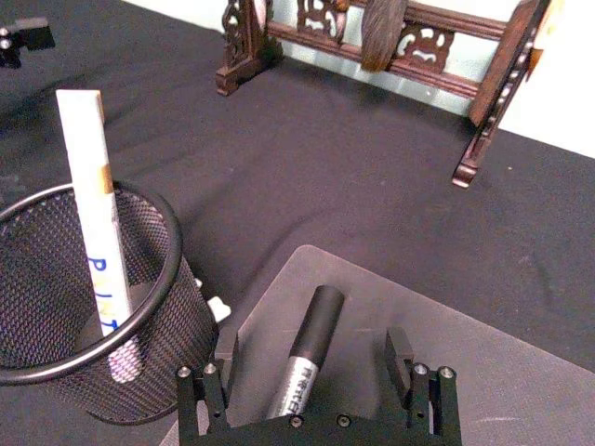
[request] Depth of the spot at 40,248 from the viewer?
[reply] 17.0 centimeters.
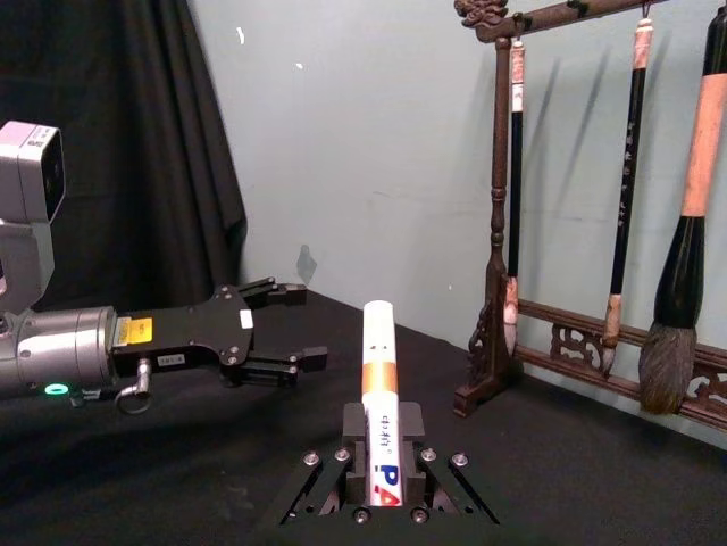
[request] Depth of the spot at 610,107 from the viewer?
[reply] 36.4 centimeters.
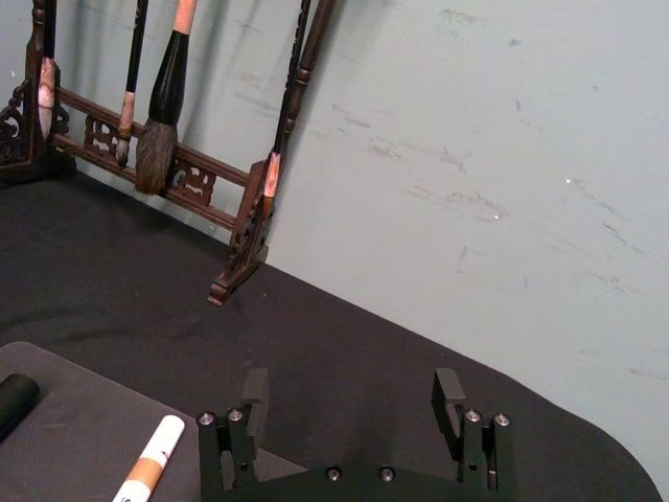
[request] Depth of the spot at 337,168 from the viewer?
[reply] 39.4 centimeters.
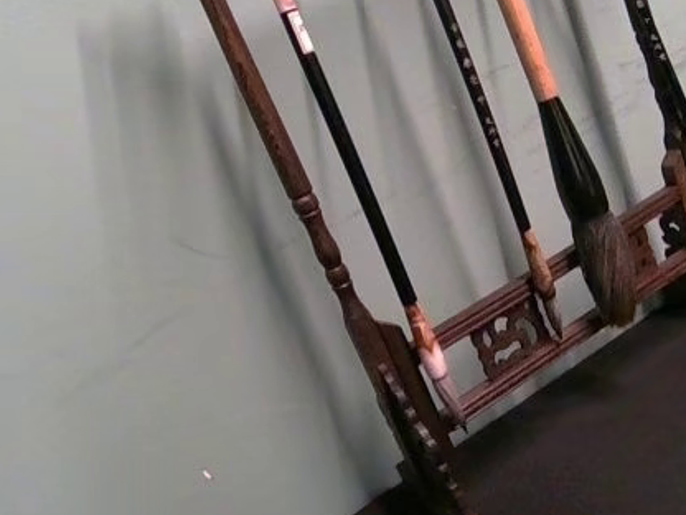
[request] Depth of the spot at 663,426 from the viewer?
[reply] 33.2 centimeters.
